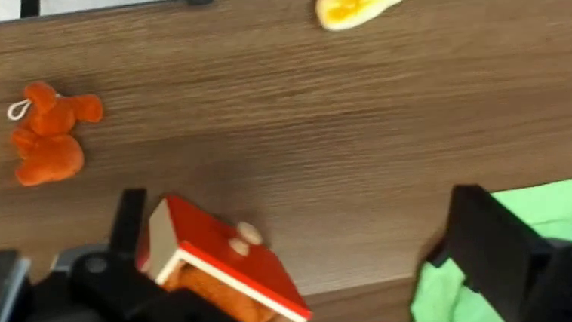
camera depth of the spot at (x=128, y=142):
41.7cm
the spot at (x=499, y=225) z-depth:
14.4cm
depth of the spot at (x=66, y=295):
10.7cm
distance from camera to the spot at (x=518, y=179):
51.2cm
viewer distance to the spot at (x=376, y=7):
40.3cm
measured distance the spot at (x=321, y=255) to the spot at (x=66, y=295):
40.0cm
